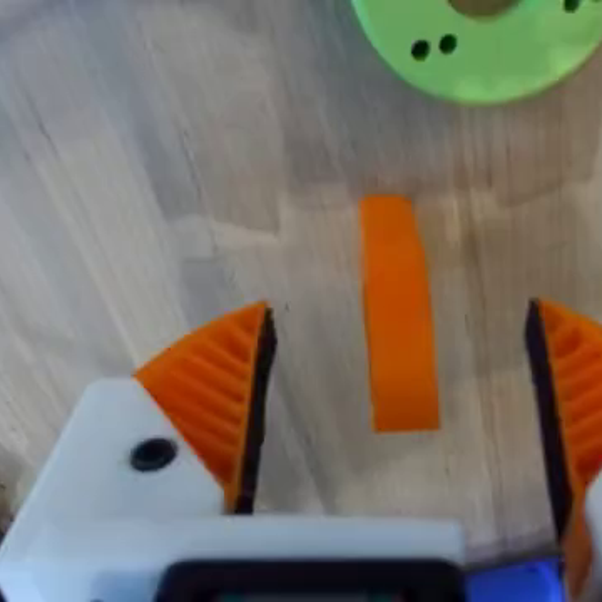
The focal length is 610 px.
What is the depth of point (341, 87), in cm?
21.1
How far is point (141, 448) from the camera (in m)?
0.12
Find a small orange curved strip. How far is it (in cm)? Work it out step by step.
Pixel: (397, 306)
Endpoints: (364, 315), (431, 310)
Size in pixels = √((431 - 364)² + (315 - 310)²) = 67 px
Actual size ≈ 1.9 cm
Depth = focal length × actual size / size in pixels = 610 × 1.9 / 67 = 17.3 cm
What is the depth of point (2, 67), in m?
0.20
